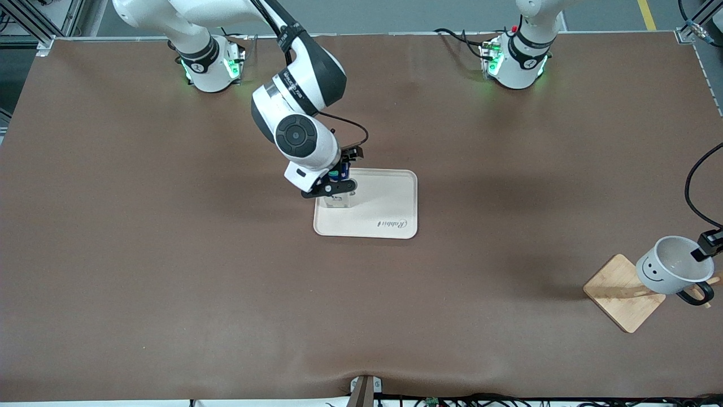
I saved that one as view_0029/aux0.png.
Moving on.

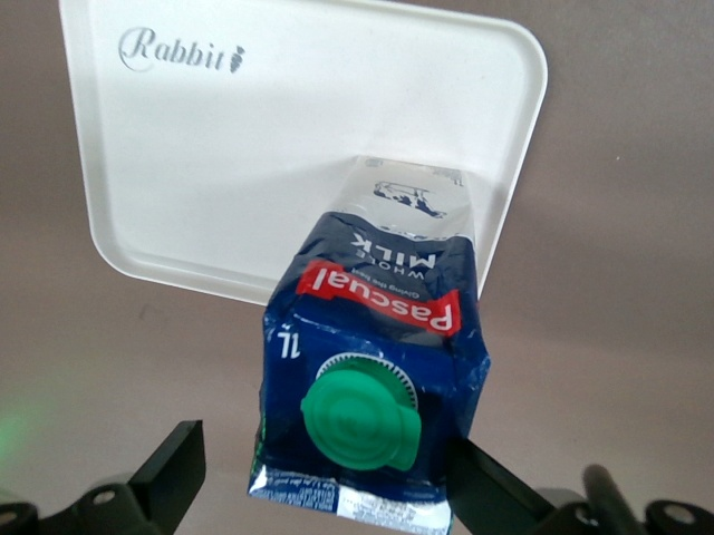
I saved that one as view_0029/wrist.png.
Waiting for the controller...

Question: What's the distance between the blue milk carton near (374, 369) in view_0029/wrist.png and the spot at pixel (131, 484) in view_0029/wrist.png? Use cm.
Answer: 7.2

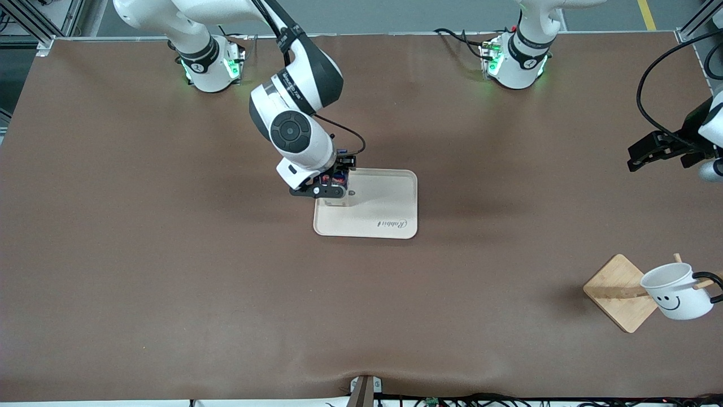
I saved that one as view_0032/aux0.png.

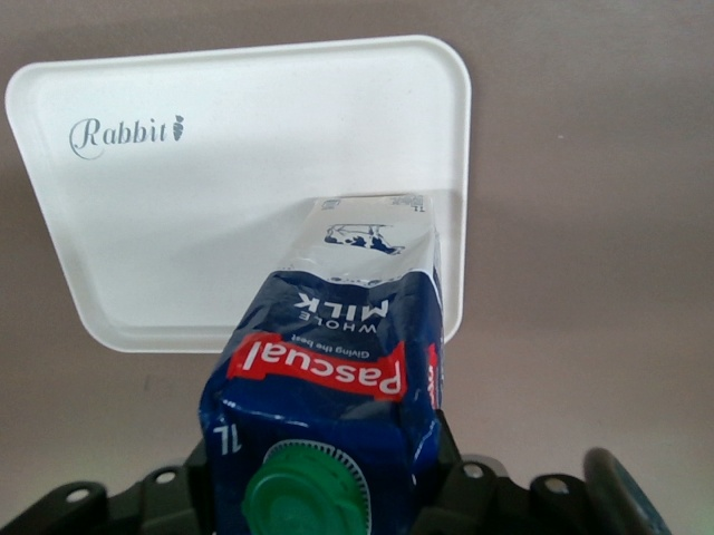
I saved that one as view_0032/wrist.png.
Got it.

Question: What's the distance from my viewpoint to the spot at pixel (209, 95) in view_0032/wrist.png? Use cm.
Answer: 26.6

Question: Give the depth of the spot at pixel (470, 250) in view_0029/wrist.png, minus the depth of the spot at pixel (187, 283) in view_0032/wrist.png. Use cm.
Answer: -13.6

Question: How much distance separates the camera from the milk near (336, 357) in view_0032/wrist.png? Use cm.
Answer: 12.8

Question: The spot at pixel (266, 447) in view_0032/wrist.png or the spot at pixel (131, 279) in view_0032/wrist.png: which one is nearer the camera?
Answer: spot at pixel (266, 447) in view_0032/wrist.png

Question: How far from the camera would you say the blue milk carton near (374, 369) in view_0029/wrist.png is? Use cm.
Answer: 12.2

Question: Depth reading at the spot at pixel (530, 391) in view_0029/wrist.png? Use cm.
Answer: 36.2

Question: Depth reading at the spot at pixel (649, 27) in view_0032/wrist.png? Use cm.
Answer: 23.5

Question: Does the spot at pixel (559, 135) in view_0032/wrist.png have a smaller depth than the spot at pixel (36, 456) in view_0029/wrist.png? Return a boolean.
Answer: true

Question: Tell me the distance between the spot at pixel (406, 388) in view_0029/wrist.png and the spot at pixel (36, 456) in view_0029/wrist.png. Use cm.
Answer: 57.2

